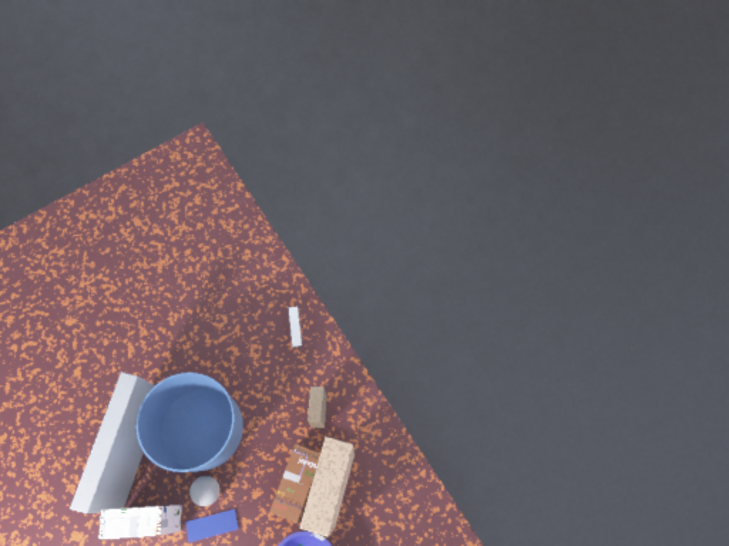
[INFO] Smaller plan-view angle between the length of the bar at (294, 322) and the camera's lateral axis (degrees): 82
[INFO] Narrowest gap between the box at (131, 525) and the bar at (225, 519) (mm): 8
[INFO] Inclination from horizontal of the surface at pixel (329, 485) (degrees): 0
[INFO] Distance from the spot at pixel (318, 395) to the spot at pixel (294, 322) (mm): 150
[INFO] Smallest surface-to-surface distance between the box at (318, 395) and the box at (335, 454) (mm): 32
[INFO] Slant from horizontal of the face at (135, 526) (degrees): 0
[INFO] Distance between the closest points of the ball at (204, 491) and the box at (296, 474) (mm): 76
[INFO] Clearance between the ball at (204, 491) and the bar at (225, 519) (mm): 17
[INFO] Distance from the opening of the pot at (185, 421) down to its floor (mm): 92
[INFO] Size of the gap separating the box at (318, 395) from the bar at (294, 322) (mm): 76
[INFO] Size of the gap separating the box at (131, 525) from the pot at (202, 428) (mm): 44
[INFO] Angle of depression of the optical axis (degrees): 71
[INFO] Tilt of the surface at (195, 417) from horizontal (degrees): 0
